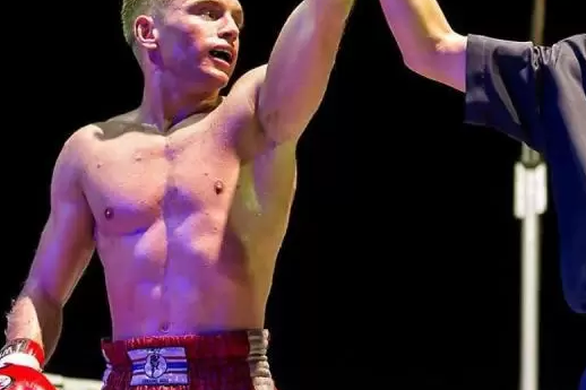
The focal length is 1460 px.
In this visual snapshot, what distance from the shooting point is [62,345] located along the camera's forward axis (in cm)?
622

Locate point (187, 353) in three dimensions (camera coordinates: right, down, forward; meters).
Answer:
(-0.16, 0.24, 2.25)

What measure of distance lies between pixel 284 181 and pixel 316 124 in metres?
4.05

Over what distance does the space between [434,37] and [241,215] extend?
43 centimetres

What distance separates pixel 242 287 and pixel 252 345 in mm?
92

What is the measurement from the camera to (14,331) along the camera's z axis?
241 cm

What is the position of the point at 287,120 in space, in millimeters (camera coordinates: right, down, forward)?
(-8, -122, 2370)

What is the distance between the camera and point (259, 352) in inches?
90.5

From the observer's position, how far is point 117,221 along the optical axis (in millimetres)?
2393

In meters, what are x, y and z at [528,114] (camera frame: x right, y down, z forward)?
(0.35, -0.12, 2.14)

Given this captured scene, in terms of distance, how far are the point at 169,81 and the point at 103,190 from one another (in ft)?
0.79

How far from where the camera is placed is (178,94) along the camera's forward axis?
2.53 metres

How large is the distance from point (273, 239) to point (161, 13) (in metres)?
0.48

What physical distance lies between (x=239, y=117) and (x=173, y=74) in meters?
0.19

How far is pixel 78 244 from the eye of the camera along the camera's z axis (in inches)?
98.2

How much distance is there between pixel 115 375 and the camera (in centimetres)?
231

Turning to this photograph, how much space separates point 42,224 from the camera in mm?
6129

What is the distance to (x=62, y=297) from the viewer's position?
8.21 ft
